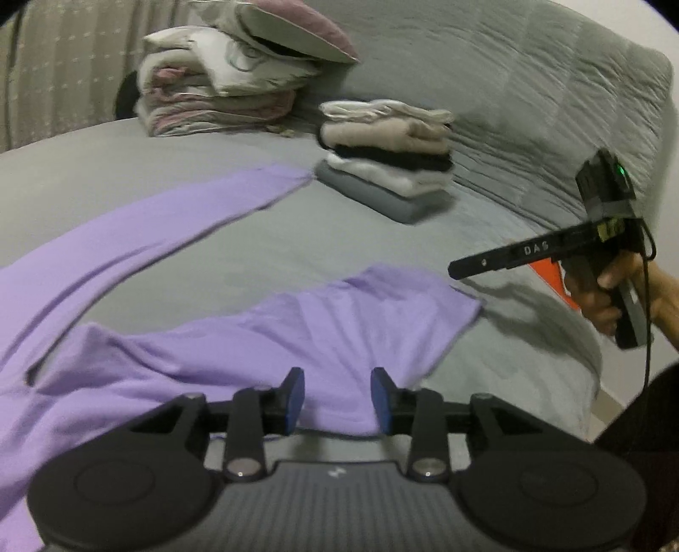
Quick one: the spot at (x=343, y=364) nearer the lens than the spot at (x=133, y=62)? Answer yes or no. yes
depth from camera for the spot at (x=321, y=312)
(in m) roughly 0.238 meters
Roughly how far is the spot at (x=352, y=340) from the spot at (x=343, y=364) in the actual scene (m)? roughly 0.024 meters
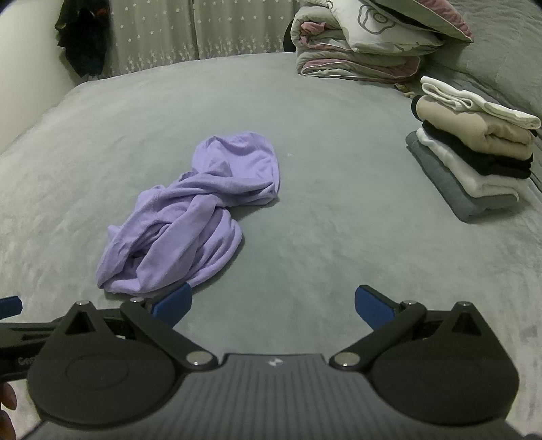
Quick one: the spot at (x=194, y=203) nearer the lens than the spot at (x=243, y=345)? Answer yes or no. no
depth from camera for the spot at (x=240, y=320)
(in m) roughly 0.202 meters
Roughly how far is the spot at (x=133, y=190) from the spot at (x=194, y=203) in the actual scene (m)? roughly 0.166 meters
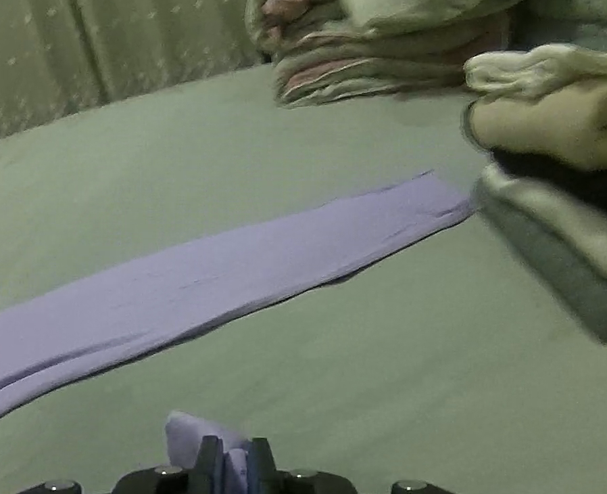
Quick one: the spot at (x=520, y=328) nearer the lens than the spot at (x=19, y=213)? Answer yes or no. yes
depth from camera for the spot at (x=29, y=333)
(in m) roughly 0.351 meters
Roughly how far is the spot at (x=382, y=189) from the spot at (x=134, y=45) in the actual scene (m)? roughly 2.039 meters
